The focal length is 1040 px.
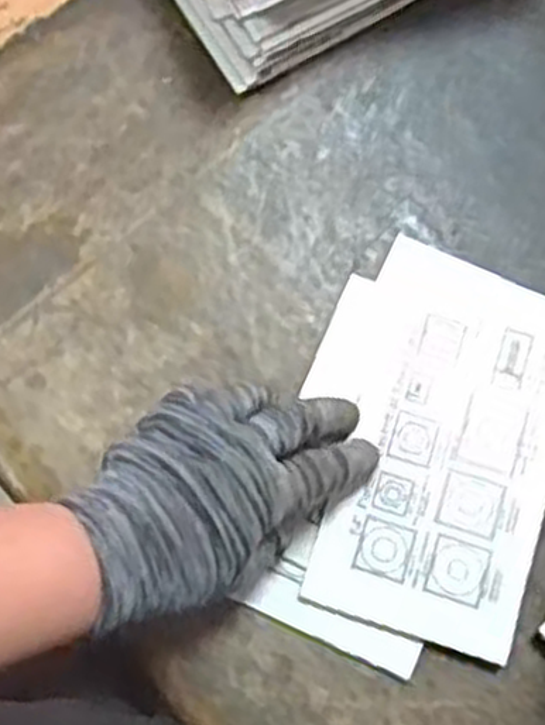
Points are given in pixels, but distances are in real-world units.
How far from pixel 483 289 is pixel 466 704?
0.191m

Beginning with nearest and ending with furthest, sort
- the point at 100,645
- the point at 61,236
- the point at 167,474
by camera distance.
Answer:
the point at 167,474
the point at 100,645
the point at 61,236

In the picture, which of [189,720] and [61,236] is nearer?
[189,720]

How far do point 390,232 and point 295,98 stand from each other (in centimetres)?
8.6

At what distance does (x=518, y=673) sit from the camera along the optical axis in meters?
0.472

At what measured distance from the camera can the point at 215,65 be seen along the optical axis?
53.1cm

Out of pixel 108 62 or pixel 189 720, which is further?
pixel 108 62

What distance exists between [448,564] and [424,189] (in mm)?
184

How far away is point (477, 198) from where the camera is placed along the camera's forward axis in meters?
0.522

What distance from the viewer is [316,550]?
475 millimetres

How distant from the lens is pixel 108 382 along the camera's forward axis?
502mm

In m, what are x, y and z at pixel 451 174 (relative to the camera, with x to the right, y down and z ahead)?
(0.090, -0.095, 0.523)

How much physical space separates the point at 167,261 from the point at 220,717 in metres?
0.216

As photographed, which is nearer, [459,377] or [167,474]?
[167,474]

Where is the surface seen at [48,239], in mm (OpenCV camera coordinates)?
(-113, -62, 519)

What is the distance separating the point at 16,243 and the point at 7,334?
0.047 meters

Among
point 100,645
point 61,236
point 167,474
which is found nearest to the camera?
point 167,474

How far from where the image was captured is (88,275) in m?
0.516

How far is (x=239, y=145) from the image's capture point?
1.727ft

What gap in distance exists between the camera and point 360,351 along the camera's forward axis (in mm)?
497

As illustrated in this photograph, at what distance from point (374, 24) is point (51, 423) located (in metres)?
0.261

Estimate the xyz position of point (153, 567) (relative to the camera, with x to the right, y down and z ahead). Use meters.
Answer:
(-0.046, 0.079, 0.401)

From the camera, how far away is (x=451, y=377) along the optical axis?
0.492 m
